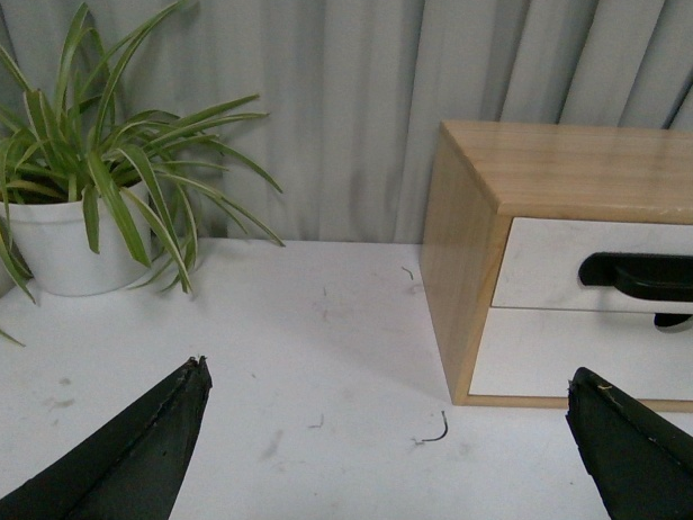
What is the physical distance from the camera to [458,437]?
15.64 inches

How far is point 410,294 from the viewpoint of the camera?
0.596 metres

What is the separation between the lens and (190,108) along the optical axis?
0.607 meters

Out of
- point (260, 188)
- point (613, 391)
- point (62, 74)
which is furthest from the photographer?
point (260, 188)

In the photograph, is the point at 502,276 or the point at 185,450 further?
the point at 502,276

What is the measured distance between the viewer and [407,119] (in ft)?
1.985

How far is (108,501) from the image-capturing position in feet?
0.215

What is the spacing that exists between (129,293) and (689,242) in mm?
585

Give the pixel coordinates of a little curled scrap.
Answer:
(446, 428)

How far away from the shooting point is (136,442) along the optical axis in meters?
0.072

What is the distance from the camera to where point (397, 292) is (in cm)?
60.0

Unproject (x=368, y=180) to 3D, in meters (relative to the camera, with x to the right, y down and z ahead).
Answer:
(0.032, -0.115, 0.655)

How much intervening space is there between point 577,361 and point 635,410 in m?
0.355

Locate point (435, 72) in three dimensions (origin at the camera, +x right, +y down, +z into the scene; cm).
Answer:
(11.1, -23.2, 55.9)

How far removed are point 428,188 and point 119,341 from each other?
445 mm

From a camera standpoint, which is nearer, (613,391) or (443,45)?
(613,391)

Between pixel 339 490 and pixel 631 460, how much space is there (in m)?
0.311

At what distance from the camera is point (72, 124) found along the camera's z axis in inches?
20.61
